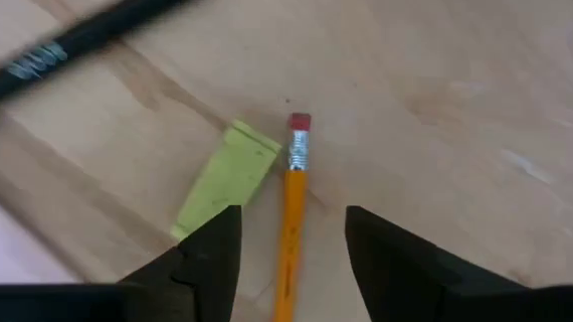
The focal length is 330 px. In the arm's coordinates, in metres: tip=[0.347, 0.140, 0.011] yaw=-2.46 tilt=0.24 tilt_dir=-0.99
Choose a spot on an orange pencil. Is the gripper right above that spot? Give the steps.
Orange pencil: pixel (290, 226)
Where the gripper would land: (289, 208)
Offset right in the image ≈ 0.000 m
Offset up in the image ≈ -0.008 m
Image right, in the arm's axes = (cos(yaw), sin(yaw)) = (cos(-2.46), sin(-2.46)) = (-0.777, -0.630)
Image up, in the arm's axes = (-sin(yaw), cos(yaw)) = (0.630, -0.777)
Move = offset right × image right + offset up × image up = 0.000 × (-0.777, -0.630) + (-0.008) × (0.630, -0.777) = (-0.005, 0.006) m
New position = tip + move = (0.347, 0.140) + (-0.005, 0.006) = (0.342, 0.146) m
Distance to move = √((-0.005)² + 0.006²) = 0.008 m
Lined up (within 0.02 m)? 0.008 < 0.02, so yes
